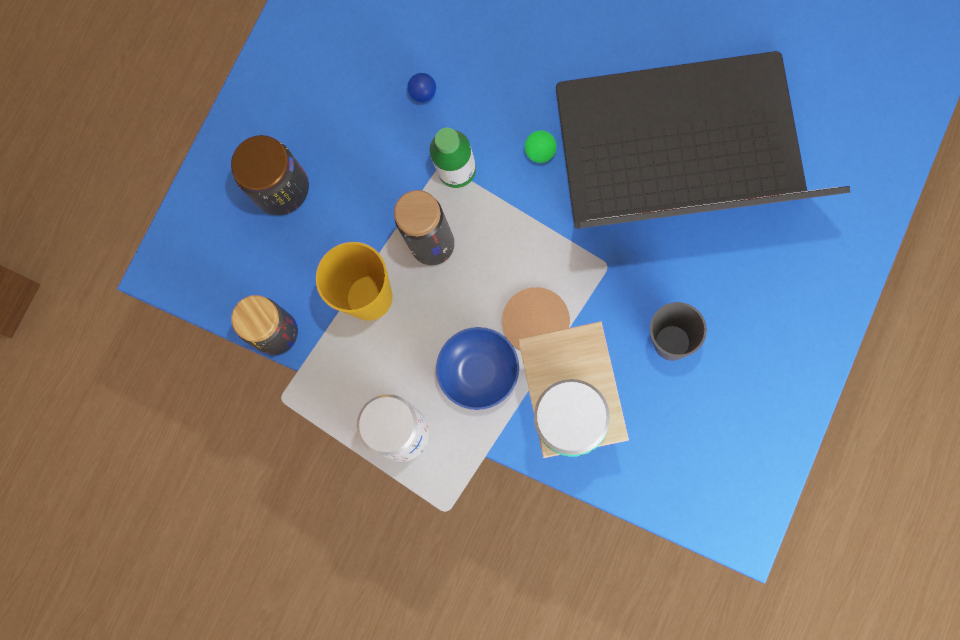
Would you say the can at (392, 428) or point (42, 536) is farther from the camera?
Point (42, 536)

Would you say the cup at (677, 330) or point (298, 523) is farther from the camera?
Point (298, 523)

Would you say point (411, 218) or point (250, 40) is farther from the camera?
Point (250, 40)

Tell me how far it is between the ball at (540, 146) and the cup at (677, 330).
0.30 m

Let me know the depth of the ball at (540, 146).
1.38 m

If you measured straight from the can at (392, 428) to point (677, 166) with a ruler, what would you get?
0.51 m

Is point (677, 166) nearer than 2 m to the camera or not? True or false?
True

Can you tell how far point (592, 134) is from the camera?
1.41 m

